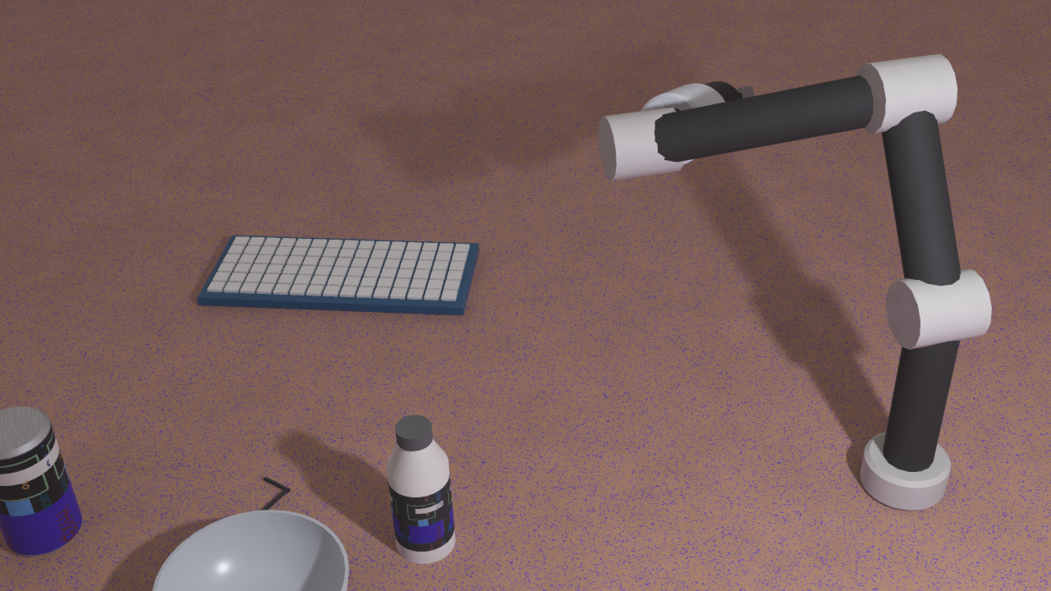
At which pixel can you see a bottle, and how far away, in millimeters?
(420, 493), 1005 millimeters

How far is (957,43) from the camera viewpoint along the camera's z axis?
6.212ft

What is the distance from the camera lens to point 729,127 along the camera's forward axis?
103.1 cm

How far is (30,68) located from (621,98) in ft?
3.052

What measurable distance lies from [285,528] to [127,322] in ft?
1.413

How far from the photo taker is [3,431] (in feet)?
3.360

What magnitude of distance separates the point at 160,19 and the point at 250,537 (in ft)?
4.227

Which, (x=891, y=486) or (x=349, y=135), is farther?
(x=349, y=135)

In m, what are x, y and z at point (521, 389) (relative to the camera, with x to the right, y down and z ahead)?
(-0.004, 0.095, 1.240)

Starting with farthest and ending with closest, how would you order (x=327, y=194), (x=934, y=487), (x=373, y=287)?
(x=327, y=194)
(x=373, y=287)
(x=934, y=487)

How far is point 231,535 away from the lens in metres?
1.034

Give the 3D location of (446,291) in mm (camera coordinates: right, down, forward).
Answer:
(-88, -4, 1356)

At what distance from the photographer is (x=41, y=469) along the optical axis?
1027 millimetres

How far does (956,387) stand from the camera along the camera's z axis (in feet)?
4.011

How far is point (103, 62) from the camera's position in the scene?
6.331 feet

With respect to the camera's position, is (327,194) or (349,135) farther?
(349,135)

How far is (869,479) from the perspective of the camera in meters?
1.094

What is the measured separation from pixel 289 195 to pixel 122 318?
0.299 meters
